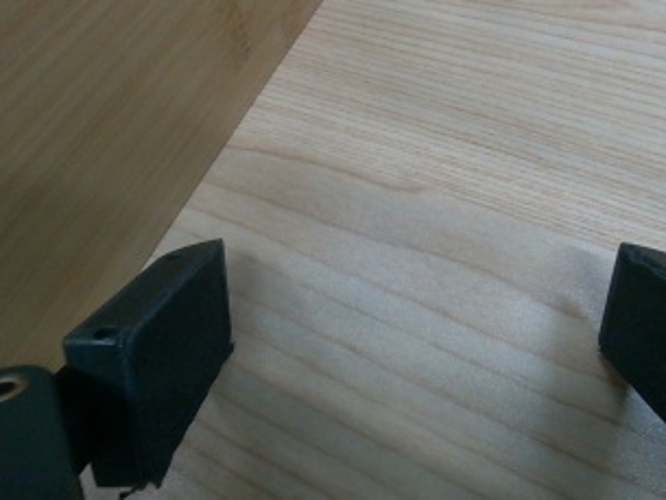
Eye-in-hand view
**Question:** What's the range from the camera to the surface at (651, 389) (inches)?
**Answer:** Looks like 2.9 in.

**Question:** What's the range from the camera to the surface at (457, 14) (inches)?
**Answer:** Looks like 5.8 in.

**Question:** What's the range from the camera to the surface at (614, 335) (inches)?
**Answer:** Looks like 3.3 in.

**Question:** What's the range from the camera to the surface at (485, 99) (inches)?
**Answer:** Looks like 5.2 in.

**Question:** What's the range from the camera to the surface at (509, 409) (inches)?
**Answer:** Looks like 3.7 in.

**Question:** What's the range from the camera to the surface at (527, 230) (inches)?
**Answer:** Looks like 4.4 in.

